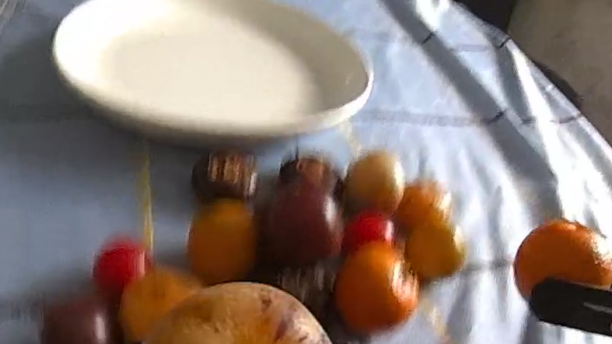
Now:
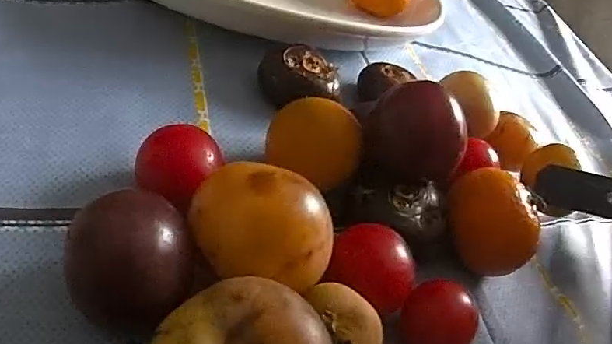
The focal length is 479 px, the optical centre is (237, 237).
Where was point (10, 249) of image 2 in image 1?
[8, 332]
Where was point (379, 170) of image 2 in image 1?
[271, 260]
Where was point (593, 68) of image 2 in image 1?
[549, 101]
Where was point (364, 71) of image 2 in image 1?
[285, 164]
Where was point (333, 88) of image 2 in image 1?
[249, 188]
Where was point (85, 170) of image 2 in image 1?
[57, 271]
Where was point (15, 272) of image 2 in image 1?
out of view
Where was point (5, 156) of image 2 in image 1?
[1, 261]
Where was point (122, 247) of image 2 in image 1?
[71, 337]
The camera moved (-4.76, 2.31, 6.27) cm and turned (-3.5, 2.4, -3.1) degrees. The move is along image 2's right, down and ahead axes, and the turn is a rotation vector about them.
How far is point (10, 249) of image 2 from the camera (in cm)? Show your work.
In image 1: (8, 332)
Lens distortion: too large to triangulate
Depth ≈ 14.6 cm
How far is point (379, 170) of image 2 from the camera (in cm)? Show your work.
In image 1: (271, 260)
Lens distortion: small
Corrected for the turn = (271, 260) rotated by (3.5, -2.4, 3.1) degrees = (250, 232)
Shift in x = 250 - 379 = -129 px
Pixels from centre = 250 - 237 = 13 px
Depth = (focal length × move right - pixels from centre × move ahead) / shift = (479 × (-4.76) - 13 × 6.27) / (-129) = (-2280.04 - 81.51) / (-129) = -2361.55 / (-129) = 18.3 cm
